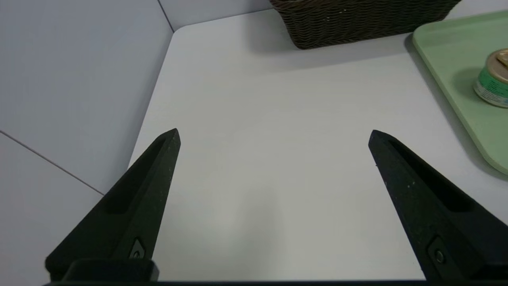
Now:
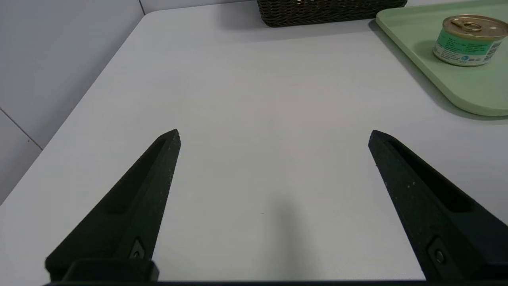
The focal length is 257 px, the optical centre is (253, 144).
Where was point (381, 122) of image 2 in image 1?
hidden
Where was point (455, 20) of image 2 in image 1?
[501, 54]
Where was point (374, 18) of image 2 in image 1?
[411, 33]
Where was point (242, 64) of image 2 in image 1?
[274, 103]
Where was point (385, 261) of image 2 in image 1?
out of view
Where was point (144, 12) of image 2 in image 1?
[172, 29]
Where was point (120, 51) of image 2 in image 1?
[158, 84]
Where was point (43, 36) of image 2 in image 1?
[97, 99]
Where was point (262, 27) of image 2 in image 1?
[292, 48]
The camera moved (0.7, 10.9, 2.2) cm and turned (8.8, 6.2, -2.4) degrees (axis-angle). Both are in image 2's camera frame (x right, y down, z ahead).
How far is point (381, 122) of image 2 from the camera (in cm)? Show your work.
Same point in image 1: hidden, so can't triangulate
Depth by eye ≈ 25.1 cm
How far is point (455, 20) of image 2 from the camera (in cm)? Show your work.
Same point in image 1: (501, 54)
Lens distortion: small
Corrected for the turn = (501, 54) rotated by (-8.8, -6.2, 2.4) degrees = (447, 111)
Shift in y = 111 - 20 = 91 px
Pixels from centre = 111 - 144 = -33 px
Depth = (focal length * move down - pixels from centre * move ahead) / shift = (257 * 10.9 - (-33) * 2.2) / 91 = (2801.3 - (-72.6)) / 91 = 2873.9 / 91 = 31.6 cm
